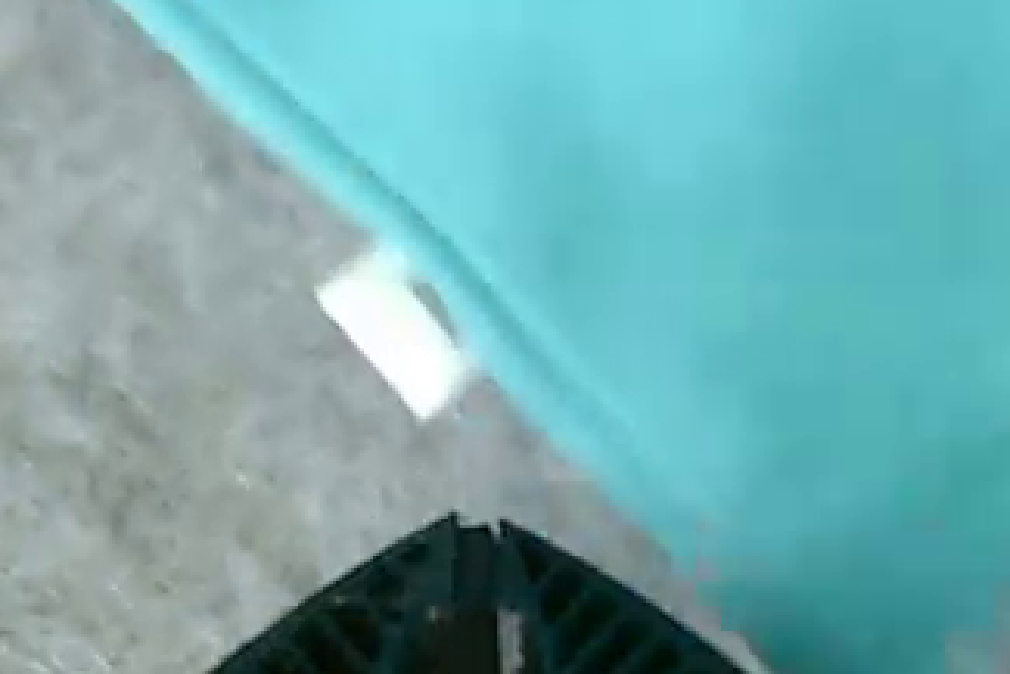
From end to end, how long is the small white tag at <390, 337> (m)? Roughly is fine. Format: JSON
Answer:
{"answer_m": 0.02}
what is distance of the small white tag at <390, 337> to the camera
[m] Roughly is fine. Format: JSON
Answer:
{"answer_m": 0.15}
